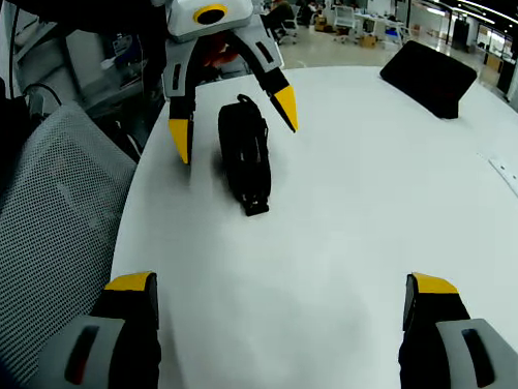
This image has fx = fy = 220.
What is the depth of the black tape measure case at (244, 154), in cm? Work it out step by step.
Actual size ≈ 4.9 cm
Edges: (222, 158), (267, 152)
Apparent size = √((267 − 222)² + (158 − 152)²) = 45 px
Depth = focal length × actual size ÷ apparent size = 220 × 4.9 ÷ 45 = 24.0 cm
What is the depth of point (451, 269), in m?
0.152
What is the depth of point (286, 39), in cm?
375.0
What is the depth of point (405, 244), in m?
0.182
